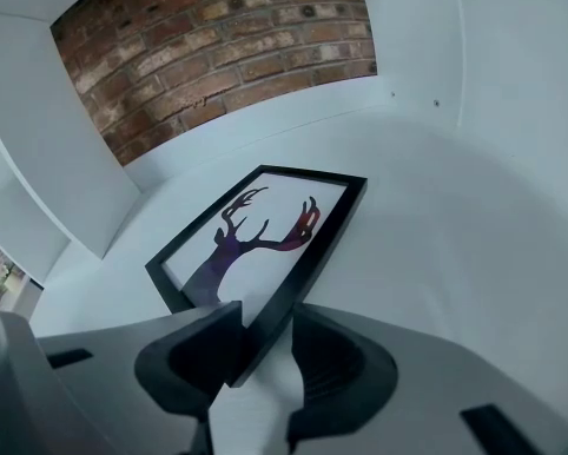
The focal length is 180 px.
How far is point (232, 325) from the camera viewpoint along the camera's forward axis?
9.1 cm

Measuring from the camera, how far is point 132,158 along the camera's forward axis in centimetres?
37.6

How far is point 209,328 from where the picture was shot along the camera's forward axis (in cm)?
7.0

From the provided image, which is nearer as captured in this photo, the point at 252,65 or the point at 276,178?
the point at 276,178

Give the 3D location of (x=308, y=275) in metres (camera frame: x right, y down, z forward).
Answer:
(0.018, 0.035, 0.128)

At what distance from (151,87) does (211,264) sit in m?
0.474

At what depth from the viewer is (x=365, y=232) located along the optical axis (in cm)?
14.5

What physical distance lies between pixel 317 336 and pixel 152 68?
562 millimetres

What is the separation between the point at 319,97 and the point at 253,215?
36.4cm

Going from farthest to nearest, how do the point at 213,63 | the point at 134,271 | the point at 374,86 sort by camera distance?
the point at 374,86
the point at 213,63
the point at 134,271

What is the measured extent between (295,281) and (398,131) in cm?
31.1

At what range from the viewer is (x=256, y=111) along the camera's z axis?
341 mm

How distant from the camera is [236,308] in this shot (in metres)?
0.096

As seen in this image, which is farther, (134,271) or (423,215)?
(134,271)

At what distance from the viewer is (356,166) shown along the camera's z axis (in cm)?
21.2

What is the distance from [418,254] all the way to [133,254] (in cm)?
32.1

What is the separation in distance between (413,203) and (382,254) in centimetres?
6.9

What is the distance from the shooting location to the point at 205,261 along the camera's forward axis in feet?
0.462

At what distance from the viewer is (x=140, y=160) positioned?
32.6cm

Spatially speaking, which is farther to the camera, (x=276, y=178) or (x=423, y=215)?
(x=276, y=178)

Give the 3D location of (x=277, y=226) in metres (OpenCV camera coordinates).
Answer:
(-0.005, 0.000, 0.148)

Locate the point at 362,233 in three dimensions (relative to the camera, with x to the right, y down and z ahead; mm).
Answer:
(66, 6, 145)

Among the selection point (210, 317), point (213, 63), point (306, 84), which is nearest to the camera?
point (210, 317)
